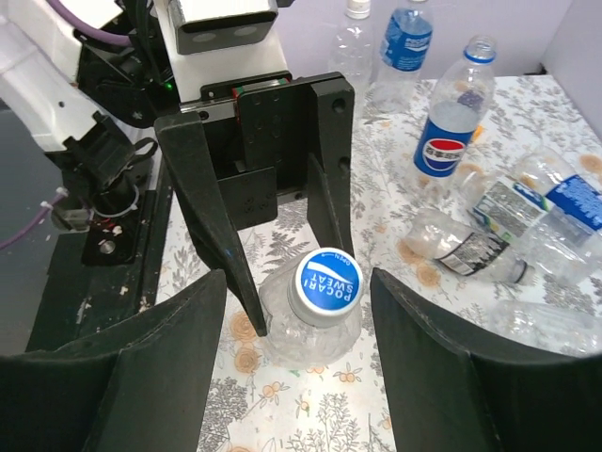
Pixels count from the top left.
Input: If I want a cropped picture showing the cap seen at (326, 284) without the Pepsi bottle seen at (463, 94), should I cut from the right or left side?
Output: Right
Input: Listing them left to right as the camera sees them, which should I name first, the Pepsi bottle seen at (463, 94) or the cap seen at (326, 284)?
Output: The cap
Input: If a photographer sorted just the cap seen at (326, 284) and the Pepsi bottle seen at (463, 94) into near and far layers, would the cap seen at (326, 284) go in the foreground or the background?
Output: The foreground
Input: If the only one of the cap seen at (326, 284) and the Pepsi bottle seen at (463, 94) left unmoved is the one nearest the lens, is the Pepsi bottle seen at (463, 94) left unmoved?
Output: No
